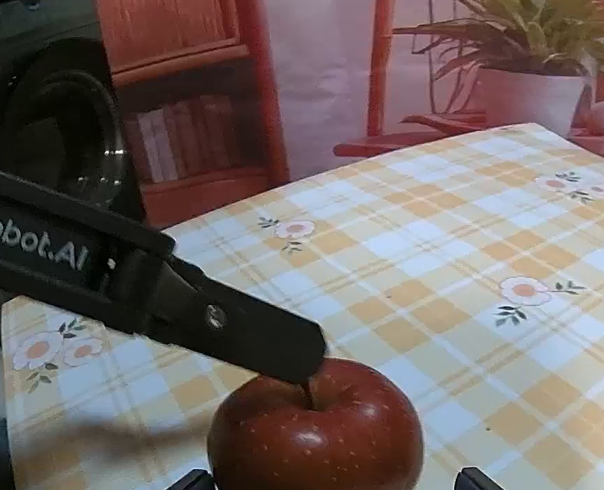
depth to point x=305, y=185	453mm.
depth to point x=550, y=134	556mm.
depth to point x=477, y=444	191mm.
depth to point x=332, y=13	583mm.
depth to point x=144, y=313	98mm.
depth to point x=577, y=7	534mm.
